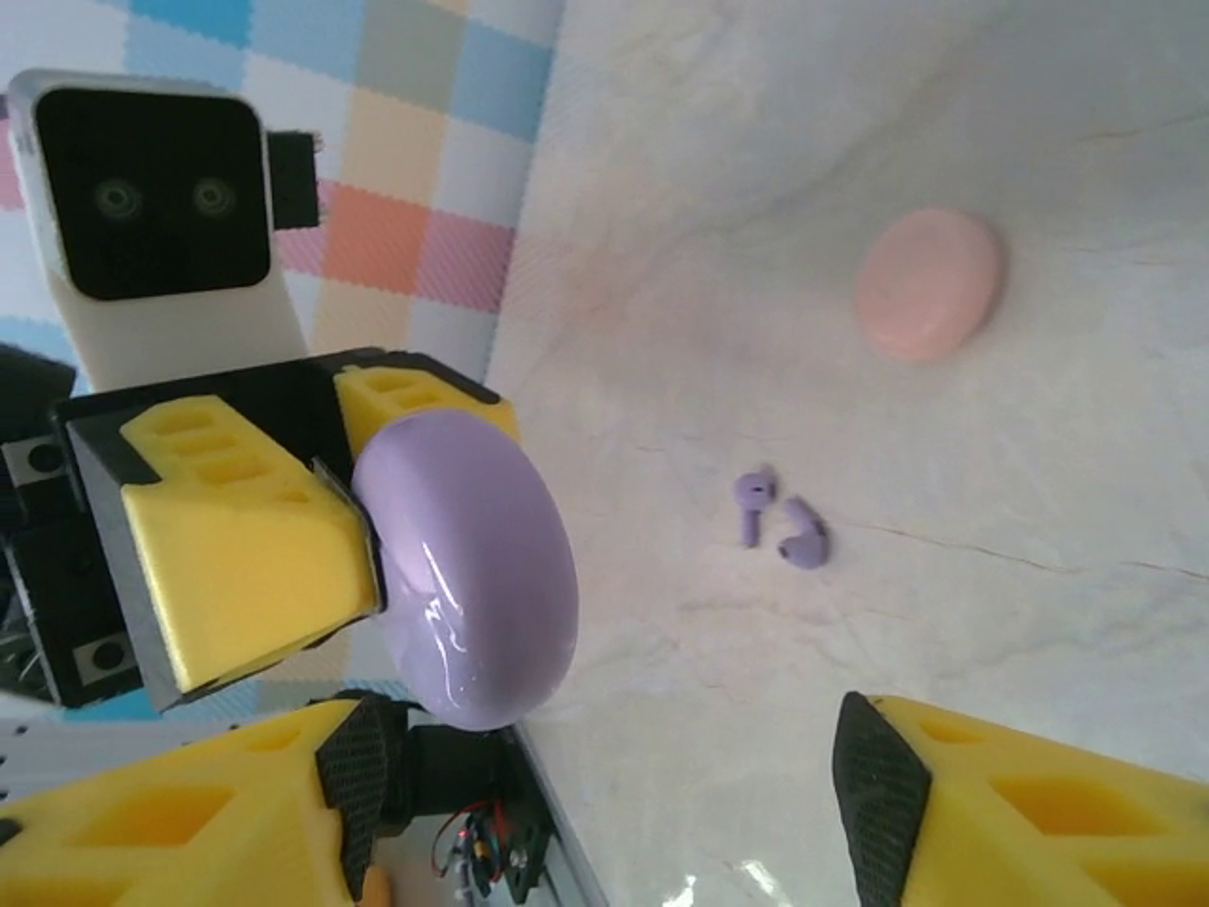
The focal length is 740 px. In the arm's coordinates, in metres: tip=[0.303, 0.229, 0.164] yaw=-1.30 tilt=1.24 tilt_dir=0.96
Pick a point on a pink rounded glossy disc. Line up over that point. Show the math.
Pink rounded glossy disc: pixel (928, 284)
Spot straight below the gripper: right of the image
Gap right in the image ~ -0.039 m
Gap up in the image ~ 0.130 m
Image right, in the arm's axes = (cos(yaw), sin(yaw)) = (cos(-1.30), sin(-1.30)) = (0.267, -0.964)
Image up, in the arm's axes = (-sin(yaw), cos(yaw)) = (0.964, 0.267)
Move = gap right * image right + gap up * image up = -0.039 * (0.267, -0.964) + 0.130 * (0.964, 0.267) = (0.115, 0.072) m
Target = tip + move = (0.303, 0.229) + (0.115, 0.072) = (0.418, 0.301) m
Distance to move = sqrt(0.115**2 + 0.072**2) = 0.136 m
Lined up to begin with (within 0.02 m)? 0.136 >= 0.02, so no
